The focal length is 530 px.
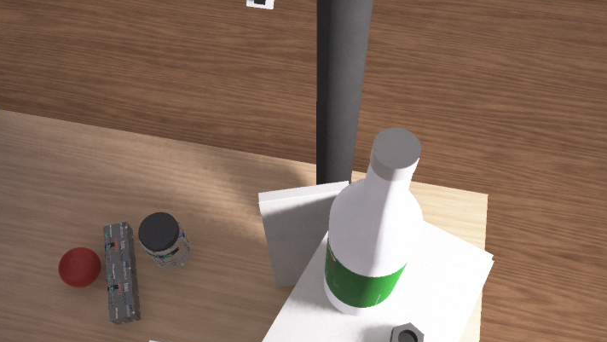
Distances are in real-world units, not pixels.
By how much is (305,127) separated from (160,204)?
3.020 feet

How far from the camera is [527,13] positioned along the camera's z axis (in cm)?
215.1

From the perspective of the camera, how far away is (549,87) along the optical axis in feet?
6.501

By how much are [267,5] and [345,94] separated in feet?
0.968

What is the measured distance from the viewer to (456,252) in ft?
2.019

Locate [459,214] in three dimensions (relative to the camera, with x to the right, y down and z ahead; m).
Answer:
(0.306, 0.086, 1.055)

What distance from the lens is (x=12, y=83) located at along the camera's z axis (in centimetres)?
202.3

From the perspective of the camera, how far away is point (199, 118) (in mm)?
1935

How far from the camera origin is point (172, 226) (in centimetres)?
92.3

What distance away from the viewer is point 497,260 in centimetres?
167.4

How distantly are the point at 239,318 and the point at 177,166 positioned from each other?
0.350 metres

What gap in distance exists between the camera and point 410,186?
1.085 metres

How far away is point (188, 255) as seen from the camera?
1.000 m

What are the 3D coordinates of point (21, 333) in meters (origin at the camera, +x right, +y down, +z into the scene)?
(-0.520, 0.300, 0.950)

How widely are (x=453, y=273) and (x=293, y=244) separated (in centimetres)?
26.5

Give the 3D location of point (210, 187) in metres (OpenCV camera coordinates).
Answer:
(-0.193, 0.034, 1.088)

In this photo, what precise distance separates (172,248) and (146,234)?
0.053 metres
